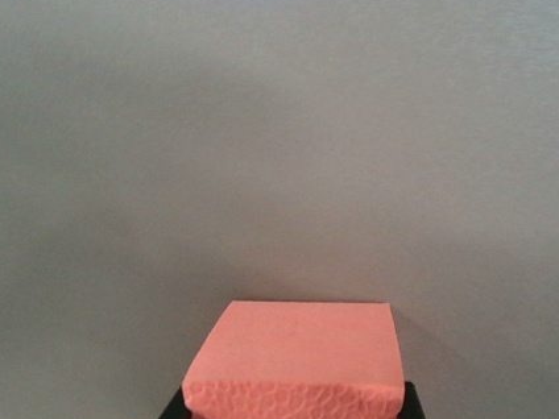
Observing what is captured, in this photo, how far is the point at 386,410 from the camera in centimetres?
13.2

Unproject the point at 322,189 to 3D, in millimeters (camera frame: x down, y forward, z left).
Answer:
(-7, 176, -15)

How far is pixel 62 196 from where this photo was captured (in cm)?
19.3

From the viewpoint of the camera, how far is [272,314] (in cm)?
18.0

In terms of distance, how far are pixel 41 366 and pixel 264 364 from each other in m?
0.12

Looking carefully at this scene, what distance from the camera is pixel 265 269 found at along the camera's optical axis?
0.19 metres

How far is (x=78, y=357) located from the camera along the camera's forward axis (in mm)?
212

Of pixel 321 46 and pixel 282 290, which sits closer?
pixel 321 46

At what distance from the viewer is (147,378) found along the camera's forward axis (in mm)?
209

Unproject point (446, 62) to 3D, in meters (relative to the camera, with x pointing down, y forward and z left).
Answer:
(-0.046, 0.158, -0.053)

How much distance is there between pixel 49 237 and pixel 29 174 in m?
0.02

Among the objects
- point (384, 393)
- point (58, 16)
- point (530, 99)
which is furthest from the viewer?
point (58, 16)

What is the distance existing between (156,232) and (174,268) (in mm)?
15

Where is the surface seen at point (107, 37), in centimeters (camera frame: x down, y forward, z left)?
(-5.6, 17.5, 5.6)

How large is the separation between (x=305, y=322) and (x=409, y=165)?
0.06m

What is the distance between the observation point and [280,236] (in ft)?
0.60

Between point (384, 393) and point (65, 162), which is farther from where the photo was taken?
point (65, 162)

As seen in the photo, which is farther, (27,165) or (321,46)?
(27,165)

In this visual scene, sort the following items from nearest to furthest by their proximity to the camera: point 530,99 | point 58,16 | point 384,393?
point 384,393 → point 530,99 → point 58,16

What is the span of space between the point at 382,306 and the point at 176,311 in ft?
0.26

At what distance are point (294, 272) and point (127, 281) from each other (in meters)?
0.06

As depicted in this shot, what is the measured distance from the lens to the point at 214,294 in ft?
0.64

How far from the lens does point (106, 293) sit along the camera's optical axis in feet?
0.66
